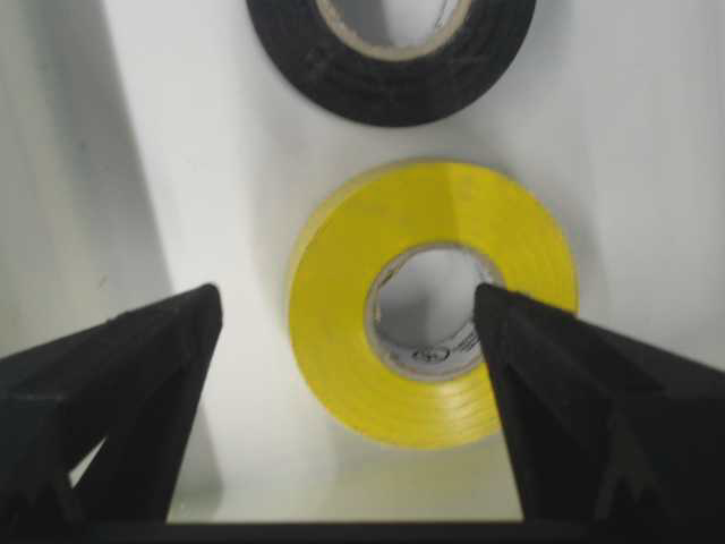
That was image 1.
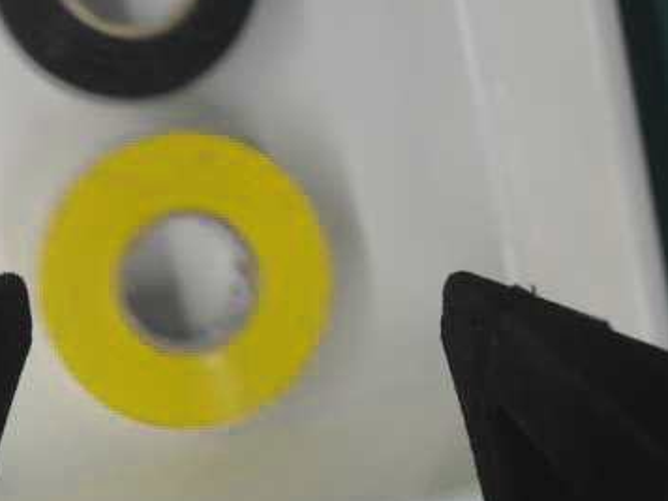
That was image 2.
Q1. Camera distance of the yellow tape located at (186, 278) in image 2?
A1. Approximately 31.6 cm

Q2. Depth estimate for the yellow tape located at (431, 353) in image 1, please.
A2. Approximately 19.9 cm

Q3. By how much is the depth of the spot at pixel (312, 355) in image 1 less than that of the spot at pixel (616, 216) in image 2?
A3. 13.6 cm

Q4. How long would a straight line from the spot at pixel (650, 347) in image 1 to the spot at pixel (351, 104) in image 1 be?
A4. Approximately 8.9 cm

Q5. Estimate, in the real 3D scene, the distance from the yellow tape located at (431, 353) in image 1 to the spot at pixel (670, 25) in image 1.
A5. Approximately 10.8 cm

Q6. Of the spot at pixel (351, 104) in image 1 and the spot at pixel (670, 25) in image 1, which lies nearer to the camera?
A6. The spot at pixel (351, 104) in image 1

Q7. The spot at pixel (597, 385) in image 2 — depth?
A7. Approximately 10.9 cm

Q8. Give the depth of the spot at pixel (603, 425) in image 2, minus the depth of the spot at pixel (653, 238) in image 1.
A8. -10.4 cm

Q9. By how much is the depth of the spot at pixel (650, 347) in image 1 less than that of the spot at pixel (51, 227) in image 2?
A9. 18.0 cm

